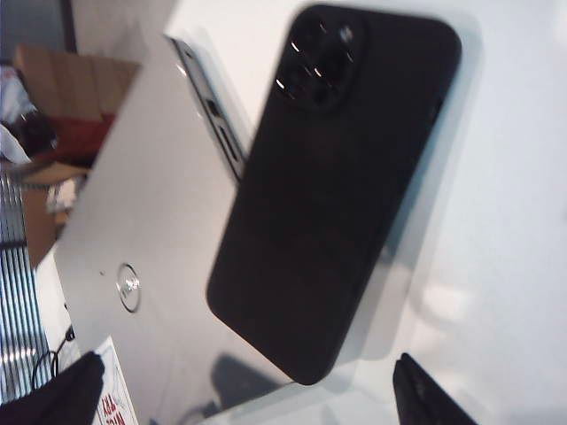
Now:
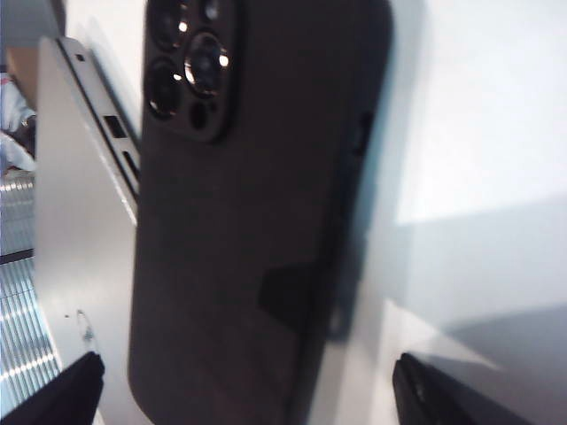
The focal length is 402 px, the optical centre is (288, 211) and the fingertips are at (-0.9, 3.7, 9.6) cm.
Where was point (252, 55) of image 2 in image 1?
[370, 62]
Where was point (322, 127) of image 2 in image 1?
[411, 106]
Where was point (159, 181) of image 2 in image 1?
[274, 139]
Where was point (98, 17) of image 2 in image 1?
[207, 26]
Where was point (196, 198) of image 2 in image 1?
[305, 151]
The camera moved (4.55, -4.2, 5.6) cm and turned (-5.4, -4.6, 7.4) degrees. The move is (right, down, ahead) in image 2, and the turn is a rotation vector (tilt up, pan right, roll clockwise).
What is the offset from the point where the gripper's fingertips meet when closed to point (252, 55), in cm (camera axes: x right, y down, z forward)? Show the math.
Same point in image 1: (370, 62)
Lens distortion: small
With the camera's turn undone = (370, 62) rotated by (5.4, 4.6, -7.4) degrees = (385, 2)
Shift in x = 385 − 252 = 133 px
Pixels from centre = 385 − 288 = 97 px
Depth = (focal length × move right − pixels from centre × move ahead) ÷ shift = (402 × 4.55 − 97 × 5.6) ÷ 133 = (1829.1 − 543.2) ÷ 133 = 1285.9 ÷ 133 = 9.7 cm
Right of the camera = (x − centre x) × depth ÷ focal length = (252 − 288) × 9.7 ÷ 402 = -0.9 cm
Down from the camera = (y − centre y) × depth ÷ focal length = (55 − 211) × 9.7 ÷ 402 = -3.8 cm
Offset = (right, down, depth) − fingertips = (-0.9, -3.8, 9.7) − (-0.9, 3.7, 9.6) = (0.0, -7.5, 0.1) cm
Between the fingers? no
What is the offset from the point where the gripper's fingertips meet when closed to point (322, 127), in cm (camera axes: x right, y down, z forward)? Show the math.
Same point in image 1: (411, 106)
Lens distortion: small
With the camera's turn undone = (411, 106) rotated by (5.4, 4.6, -7.4) degrees = (434, 43)
Shift in x = 434 − 322 = 112 px
Pixels from centre = 434 − 288 = 146 px
Depth = (focal length × move right − pixels from centre × move ahead) ÷ shift = (402 × 4.55 − 146 × 5.6) ÷ 112 = (1829.1 − 817.6) ÷ 112 = 1011.5 ÷ 112 = 9.0 cm
Right of the camera = (x − centre x) × depth ÷ focal length = (322 − 288) × 9.0 ÷ 402 = 0.8 cm
Down from the camera = (y − centre y) × depth ÷ focal length = (127 − 211) × 9.0 ÷ 402 = -1.9 cm
Offset = (right, down, depth) − fingertips = (0.8, -1.9, 9.0) − (-0.9, 3.7, 9.6) = (1.7, -5.6, -0.6) cm
Between the fingers? no
